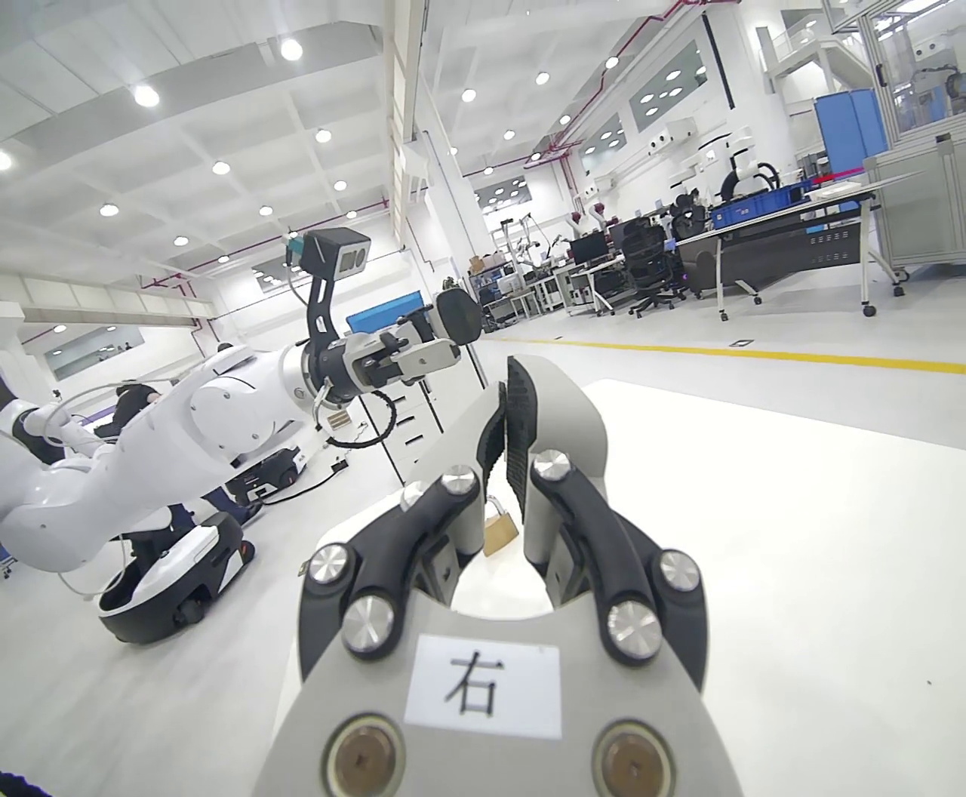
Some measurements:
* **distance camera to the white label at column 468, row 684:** 5cm
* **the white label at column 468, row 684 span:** 2cm
